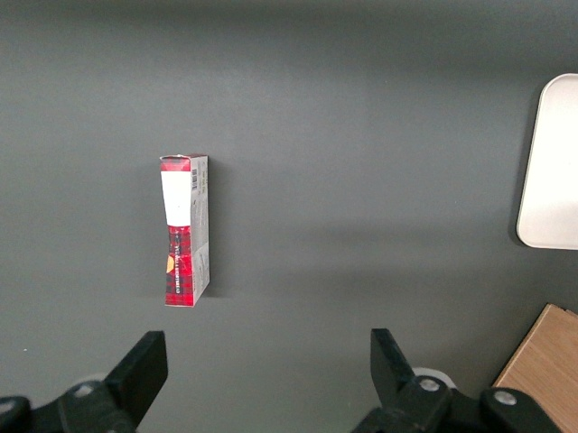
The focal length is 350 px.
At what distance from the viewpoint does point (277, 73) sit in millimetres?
505

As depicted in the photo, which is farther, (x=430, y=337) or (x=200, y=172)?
(x=430, y=337)

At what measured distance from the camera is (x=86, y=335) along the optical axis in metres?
0.59

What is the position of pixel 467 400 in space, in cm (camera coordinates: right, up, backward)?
(5.0, -5.2, -10.0)

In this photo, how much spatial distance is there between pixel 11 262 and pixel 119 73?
35.0cm

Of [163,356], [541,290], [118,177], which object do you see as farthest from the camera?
[541,290]

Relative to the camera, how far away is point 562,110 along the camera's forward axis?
51.5 centimetres

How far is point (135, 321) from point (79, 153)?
283mm

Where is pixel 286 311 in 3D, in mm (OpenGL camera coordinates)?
(-8, -150, -582)

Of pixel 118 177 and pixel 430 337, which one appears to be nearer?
pixel 118 177

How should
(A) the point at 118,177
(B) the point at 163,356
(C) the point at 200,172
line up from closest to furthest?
(B) the point at 163,356 < (C) the point at 200,172 < (A) the point at 118,177

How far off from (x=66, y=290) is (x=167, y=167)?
0.32 metres

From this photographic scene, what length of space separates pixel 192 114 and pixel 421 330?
1.669 ft

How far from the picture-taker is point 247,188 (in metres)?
0.54

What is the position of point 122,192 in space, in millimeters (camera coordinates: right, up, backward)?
(-262, 44, -539)

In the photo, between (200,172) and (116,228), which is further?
(116,228)

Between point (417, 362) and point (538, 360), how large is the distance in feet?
0.60

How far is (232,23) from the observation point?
49.1 centimetres

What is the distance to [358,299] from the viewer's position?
579 mm

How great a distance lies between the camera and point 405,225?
1.813 ft

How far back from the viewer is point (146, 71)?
1.653ft

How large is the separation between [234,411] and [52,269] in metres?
0.39

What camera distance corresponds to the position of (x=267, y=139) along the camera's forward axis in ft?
1.72
